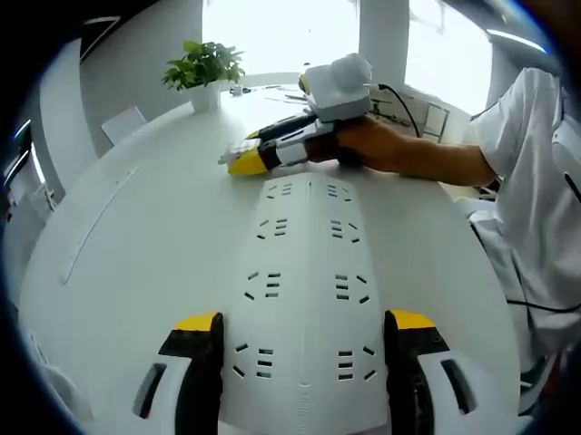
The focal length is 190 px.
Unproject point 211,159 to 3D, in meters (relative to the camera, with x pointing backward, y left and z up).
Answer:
(-0.287, 0.151, 0.114)

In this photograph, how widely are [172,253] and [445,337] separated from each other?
25.1 centimetres

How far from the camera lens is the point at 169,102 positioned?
5.069 ft

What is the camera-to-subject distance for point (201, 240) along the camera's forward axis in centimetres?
16.7

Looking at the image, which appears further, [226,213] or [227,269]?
[226,213]

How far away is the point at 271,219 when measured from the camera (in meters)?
0.146

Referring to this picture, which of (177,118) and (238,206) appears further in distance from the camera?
(177,118)

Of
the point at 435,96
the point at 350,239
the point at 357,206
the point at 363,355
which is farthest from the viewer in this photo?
the point at 435,96

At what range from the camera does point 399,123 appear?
1.797 m

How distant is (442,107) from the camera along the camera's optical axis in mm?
1523

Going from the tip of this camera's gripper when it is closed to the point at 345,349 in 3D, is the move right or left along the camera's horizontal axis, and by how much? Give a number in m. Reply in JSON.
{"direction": "right", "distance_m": 0.025}

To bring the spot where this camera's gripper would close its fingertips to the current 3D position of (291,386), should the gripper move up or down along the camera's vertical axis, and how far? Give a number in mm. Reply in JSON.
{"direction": "down", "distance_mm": 22}

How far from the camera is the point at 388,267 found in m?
0.147

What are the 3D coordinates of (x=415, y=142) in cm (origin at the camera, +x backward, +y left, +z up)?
(-21.3, -16.0, 11.6)

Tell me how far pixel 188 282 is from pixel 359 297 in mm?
132

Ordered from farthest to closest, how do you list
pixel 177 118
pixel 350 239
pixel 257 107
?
pixel 177 118
pixel 257 107
pixel 350 239

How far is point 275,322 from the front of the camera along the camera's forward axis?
0.091 metres

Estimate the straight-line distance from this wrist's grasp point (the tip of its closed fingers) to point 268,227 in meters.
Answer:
0.056

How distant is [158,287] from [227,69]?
0.799m

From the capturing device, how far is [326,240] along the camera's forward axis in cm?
13.0

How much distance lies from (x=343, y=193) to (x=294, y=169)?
0.342ft

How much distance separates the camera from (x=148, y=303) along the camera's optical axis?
0.385ft

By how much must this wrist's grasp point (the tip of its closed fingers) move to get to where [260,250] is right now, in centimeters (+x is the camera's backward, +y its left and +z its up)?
(-0.1, 2.3, 3.4)

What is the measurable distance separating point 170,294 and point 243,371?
0.100 metres

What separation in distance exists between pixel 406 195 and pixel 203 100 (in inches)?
32.61

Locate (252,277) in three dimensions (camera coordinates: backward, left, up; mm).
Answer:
(-112, 29, -32)

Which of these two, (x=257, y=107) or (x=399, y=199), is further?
(x=257, y=107)
